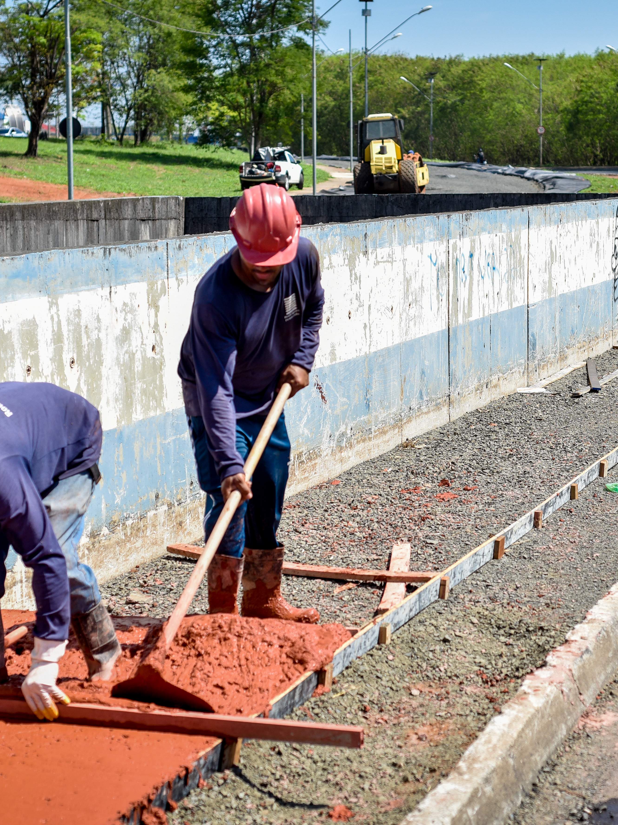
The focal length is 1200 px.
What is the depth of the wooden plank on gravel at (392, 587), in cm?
543.4
